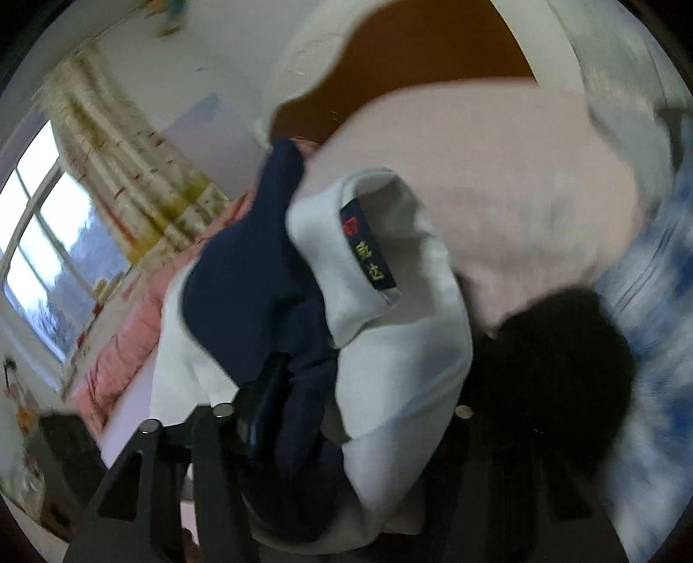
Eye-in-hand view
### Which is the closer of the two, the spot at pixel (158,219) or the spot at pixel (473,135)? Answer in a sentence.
The spot at pixel (473,135) is in front.

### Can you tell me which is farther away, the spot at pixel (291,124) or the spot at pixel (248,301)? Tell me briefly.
Looks like the spot at pixel (291,124).

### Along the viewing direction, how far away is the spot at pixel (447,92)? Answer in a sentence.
The spot at pixel (447,92) sits about 0.322 m away.

